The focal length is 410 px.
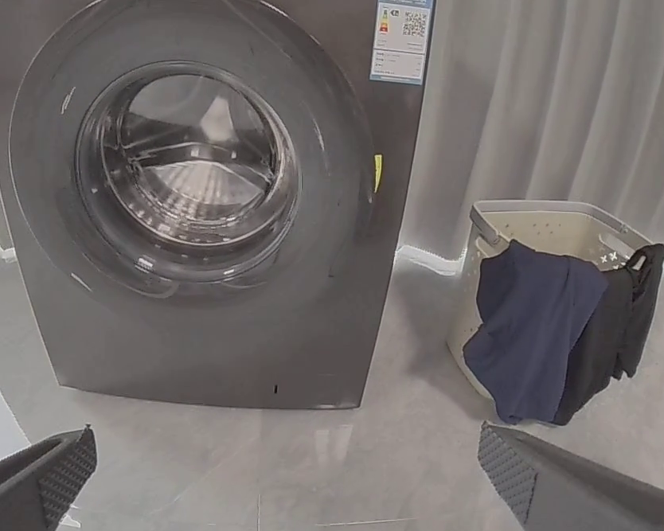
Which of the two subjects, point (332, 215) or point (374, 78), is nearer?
point (374, 78)

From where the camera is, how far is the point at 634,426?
80.8cm

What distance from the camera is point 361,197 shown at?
1.818 feet

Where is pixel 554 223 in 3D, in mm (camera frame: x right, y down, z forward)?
(538, -93, 945)

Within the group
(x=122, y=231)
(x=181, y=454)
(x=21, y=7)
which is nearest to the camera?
(x=21, y=7)

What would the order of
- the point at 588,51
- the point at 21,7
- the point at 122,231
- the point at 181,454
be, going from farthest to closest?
the point at 588,51
the point at 181,454
the point at 122,231
the point at 21,7

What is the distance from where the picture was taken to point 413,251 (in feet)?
4.441

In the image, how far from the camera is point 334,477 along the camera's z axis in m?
0.681

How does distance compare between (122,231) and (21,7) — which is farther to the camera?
(122,231)

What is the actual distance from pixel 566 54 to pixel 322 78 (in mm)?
915

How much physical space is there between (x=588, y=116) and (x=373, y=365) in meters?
0.980

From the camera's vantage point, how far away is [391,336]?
102.0 centimetres

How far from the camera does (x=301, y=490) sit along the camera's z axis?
0.651 m

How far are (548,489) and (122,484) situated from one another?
2.372 feet

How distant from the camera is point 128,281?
59.0cm

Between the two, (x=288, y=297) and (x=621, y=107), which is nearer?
(x=288, y=297)

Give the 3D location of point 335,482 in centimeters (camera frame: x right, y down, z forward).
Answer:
(1.2, 37.0, 67.3)

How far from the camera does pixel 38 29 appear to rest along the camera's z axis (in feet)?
1.252

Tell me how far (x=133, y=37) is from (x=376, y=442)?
2.495ft

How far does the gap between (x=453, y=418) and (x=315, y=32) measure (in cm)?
74.3

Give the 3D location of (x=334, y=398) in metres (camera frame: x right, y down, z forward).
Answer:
(0.008, 0.249, 0.766)

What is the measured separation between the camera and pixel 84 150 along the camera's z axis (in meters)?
0.480

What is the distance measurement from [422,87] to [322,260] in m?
0.274
